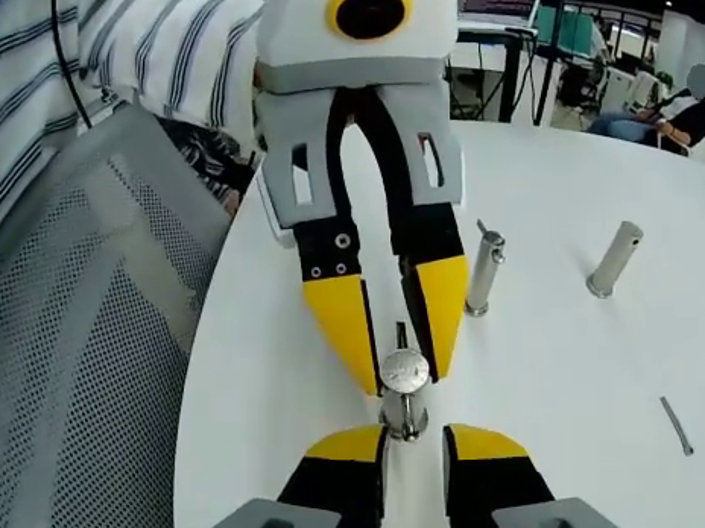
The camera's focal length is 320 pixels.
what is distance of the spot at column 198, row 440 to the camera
15.8 centimetres.
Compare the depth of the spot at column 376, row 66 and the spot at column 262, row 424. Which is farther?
The spot at column 262, row 424.
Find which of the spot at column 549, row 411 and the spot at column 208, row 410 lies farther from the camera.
The spot at column 208, row 410.
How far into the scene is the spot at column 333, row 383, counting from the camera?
18.1 centimetres.
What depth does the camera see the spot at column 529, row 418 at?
14.7 centimetres.
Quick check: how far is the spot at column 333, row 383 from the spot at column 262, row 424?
5.0 centimetres.
